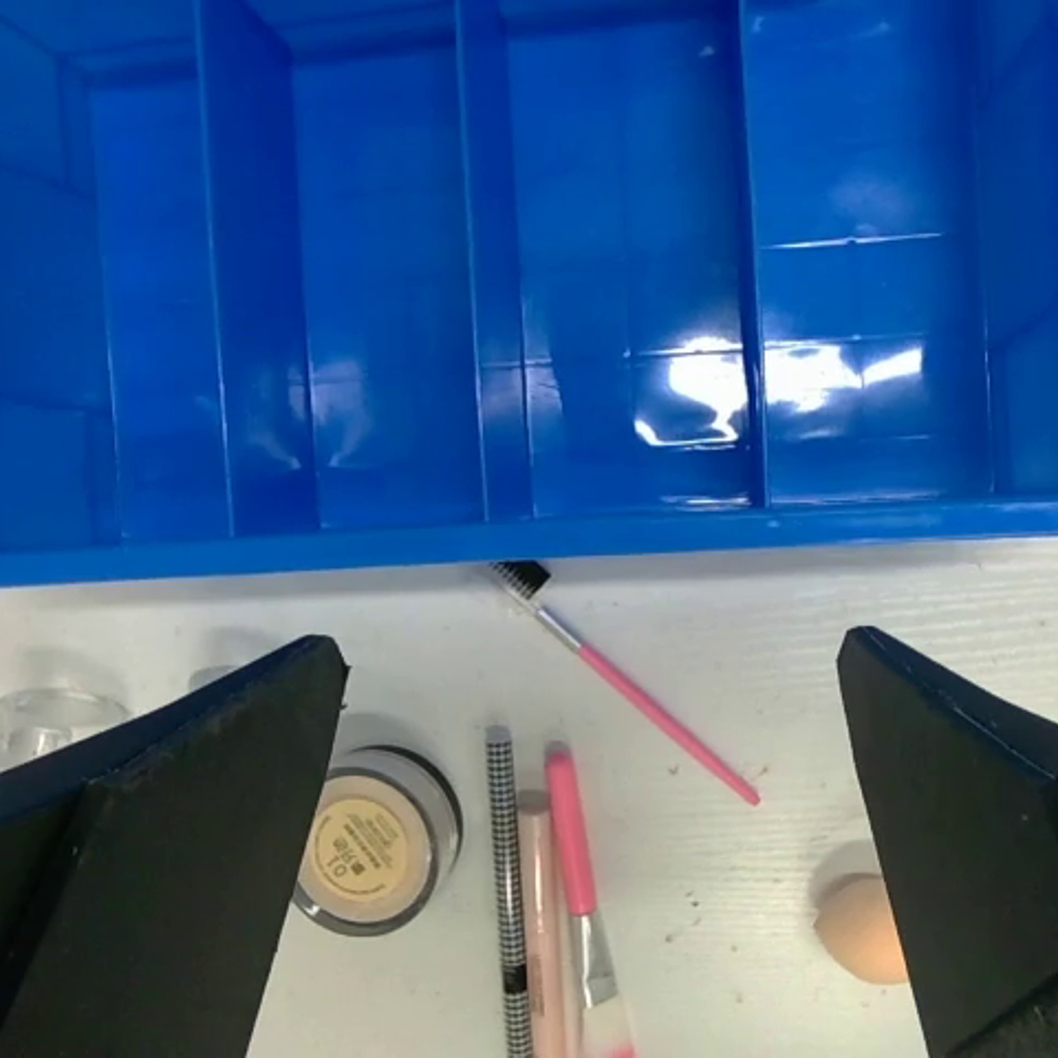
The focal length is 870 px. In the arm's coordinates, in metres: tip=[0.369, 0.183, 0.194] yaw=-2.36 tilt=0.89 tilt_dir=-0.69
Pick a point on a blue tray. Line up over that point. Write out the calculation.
Blue tray: pixel (571, 536)
Going straight down, the gripper lands at: (665, 595)
Gap right in the image ≈ -0.018 m
Gap up in the image ≈ 0.020 m
Image right, in the arm's axes = (cos(yaw), sin(yaw)) = (cos(-2.36), sin(-2.36)) = (-0.710, -0.704)
Image up, in the arm's axes = (-sin(yaw), cos(yaw)) = (0.704, -0.710)
Move = gap right × image right + gap up × image up = -0.018 × (-0.710, -0.704) + 0.020 × (0.704, -0.710) = (0.027, -0.002) m
New position = tip + move = (0.369, 0.183) + (0.027, -0.002) = (0.396, 0.181) m
Length of the move = √(0.027² + (-0.002)²) = 0.027 m
Already lined up (within 0.02 m)? 0.027 ≥ 0.02, so no
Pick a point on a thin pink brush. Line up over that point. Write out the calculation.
Thin pink brush: pixel (629, 688)
Going straight down, the gripper lands at: (665, 595)
Gap right in the image ≈ -0.014 m
Gap up in the image ≈ -0.034 m
Image right, in the arm's axes = (cos(yaw), sin(yaw)) = (cos(-2.36), sin(-2.36)) = (-0.710, -0.704)
Image up, in the arm's axes = (-sin(yaw), cos(yaw)) = (0.704, -0.710)
Move = gap right × image right + gap up × image up = -0.014 × (-0.710, -0.704) + (-0.034) × (0.704, -0.710) = (-0.014, 0.034) m
New position = tip + move = (0.369, 0.183) + (-0.014, 0.034) = (0.355, 0.217) m
Length of the move = √((-0.014)² + 0.034²) = 0.037 m
Already lined up (within 0.02 m)? 0.037 ≥ 0.02, so no
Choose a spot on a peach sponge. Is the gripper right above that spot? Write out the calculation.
Peach sponge: pixel (862, 926)
Going straight down, the gripper lands at: (665, 595)
Gap right in the image ≈ 0.065 m
Gap up in the image ≈ -0.109 m
Image right, in the arm's axes = (cos(yaw), sin(yaw)) = (cos(-2.36), sin(-2.36)) = (-0.710, -0.704)
Image up, in the arm's axes = (-sin(yaw), cos(yaw)) = (0.704, -0.710)
Move = gap right × image right + gap up × image up = 0.065 × (-0.710, -0.704) + (-0.109) × (0.704, -0.710) = (-0.123, 0.032) m
New position = tip + move = (0.369, 0.183) + (-0.123, 0.032) = (0.246, 0.215) m
Length of the move = √((-0.123)² + 0.032²) = 0.127 m
Lined up (within 0.02 m)? 0.127 ≥ 0.02, so no
